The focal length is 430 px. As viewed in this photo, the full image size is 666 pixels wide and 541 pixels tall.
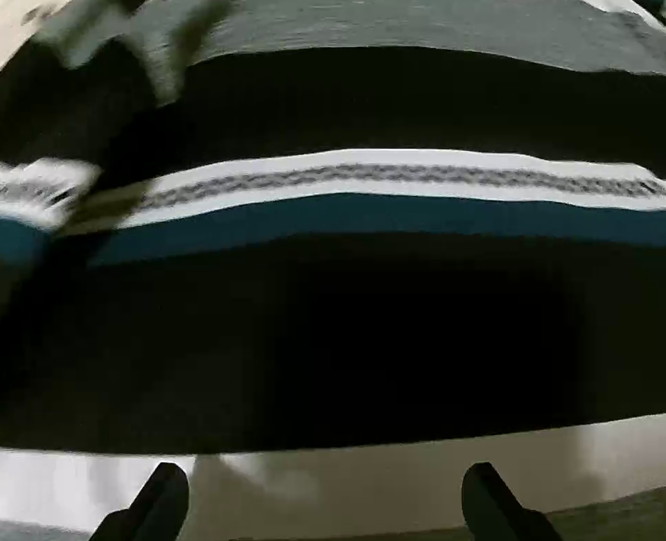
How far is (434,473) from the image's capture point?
0.491 ft

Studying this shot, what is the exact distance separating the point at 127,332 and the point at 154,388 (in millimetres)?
29

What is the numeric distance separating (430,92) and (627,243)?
0.431 feet

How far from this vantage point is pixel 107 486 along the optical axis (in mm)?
148

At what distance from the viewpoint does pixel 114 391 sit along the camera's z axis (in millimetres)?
164

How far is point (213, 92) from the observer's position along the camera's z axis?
217mm

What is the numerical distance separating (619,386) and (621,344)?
0.020 m

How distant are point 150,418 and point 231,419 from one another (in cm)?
3.7

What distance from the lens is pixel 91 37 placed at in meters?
0.212

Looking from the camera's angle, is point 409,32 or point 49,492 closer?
point 49,492

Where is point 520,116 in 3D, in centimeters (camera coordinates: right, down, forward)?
(10.3, -9.0, 21.2)

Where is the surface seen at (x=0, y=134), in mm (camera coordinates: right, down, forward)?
(-192, -93, 186)

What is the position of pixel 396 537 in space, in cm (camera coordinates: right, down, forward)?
(2.6, 10.2, 14.0)

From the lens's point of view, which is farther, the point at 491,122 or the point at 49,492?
the point at 491,122

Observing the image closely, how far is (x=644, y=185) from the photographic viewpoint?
0.200 metres

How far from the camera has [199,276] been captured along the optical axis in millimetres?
181

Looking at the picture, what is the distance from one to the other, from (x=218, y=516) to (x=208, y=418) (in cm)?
4.1

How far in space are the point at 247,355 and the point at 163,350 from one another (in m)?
0.038

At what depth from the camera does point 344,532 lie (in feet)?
0.466

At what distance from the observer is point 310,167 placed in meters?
0.198
